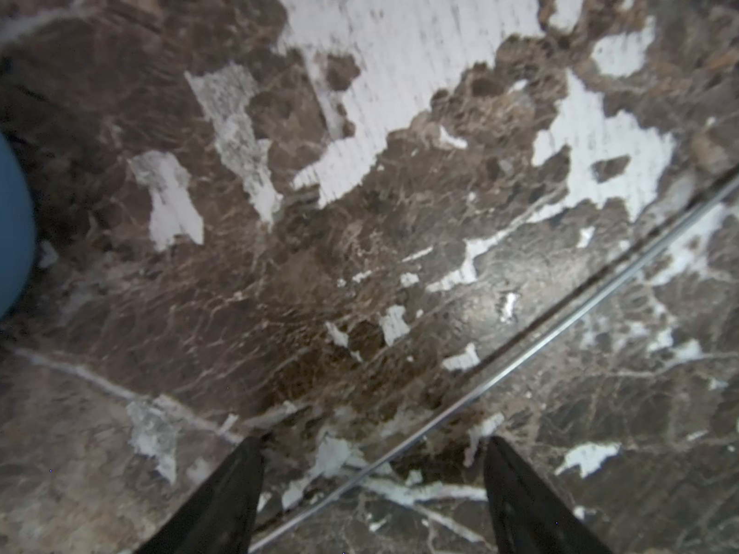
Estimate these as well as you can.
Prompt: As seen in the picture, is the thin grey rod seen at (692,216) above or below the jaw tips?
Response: above

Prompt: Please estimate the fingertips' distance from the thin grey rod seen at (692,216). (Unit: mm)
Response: 110 millimetres

